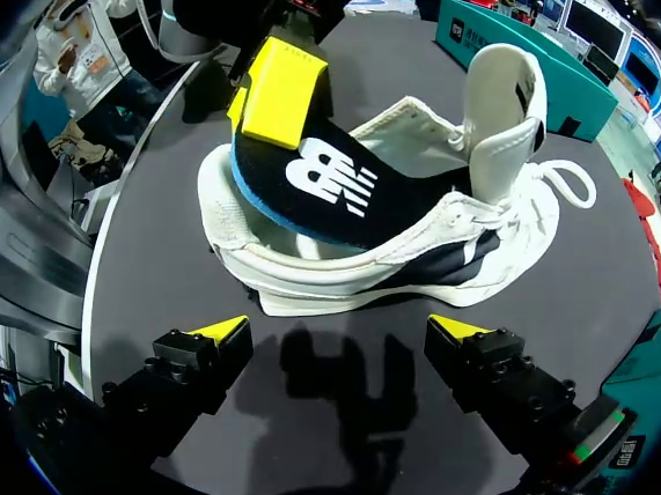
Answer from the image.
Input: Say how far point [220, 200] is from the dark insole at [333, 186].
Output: about 4.8 centimeters
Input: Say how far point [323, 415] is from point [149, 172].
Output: about 36.7 centimeters
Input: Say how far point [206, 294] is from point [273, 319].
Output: about 6.8 centimeters
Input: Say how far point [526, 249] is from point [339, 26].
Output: about 70.9 centimeters
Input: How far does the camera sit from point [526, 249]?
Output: about 14.5 centimeters
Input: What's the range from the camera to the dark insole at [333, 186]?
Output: about 8.9 centimeters
